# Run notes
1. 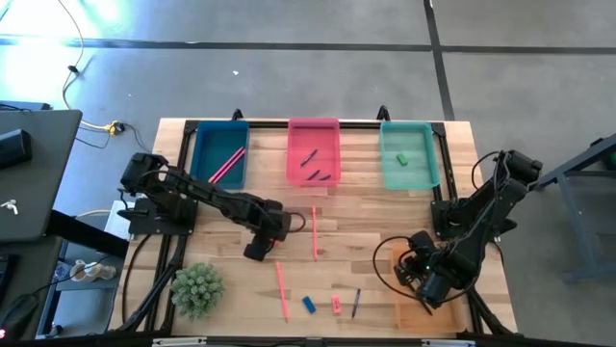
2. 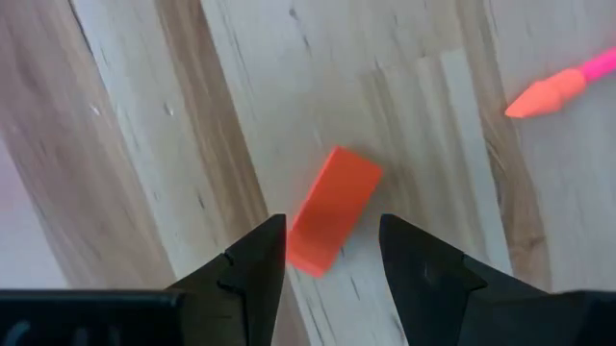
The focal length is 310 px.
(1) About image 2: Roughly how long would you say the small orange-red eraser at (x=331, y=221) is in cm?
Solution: 5.0
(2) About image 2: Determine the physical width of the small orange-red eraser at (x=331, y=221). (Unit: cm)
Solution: 2.1
